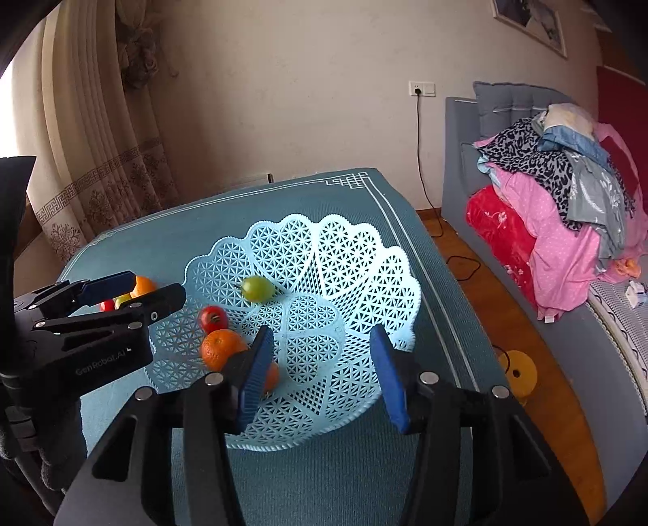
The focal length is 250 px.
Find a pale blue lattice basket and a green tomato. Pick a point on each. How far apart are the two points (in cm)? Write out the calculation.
Pale blue lattice basket: pixel (365, 231), depth ≈ 21.4 cm
Green tomato: pixel (257, 288), depth ≈ 22.8 cm
Gap in the image plane ≈ 11.1 cm
Depth gap = 22.8 − 21.4 = 1.4 cm
Straight-line distance = √(gap in the image plane² + depth gap²) = √(11.1² + 1.4²) = 11.2 cm
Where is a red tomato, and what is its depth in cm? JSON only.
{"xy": [214, 318], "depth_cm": 19.6}
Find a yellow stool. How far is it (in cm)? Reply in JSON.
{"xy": [516, 370], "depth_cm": 60.6}
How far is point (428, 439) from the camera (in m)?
0.05
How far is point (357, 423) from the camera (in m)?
0.15
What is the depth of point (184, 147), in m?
1.16
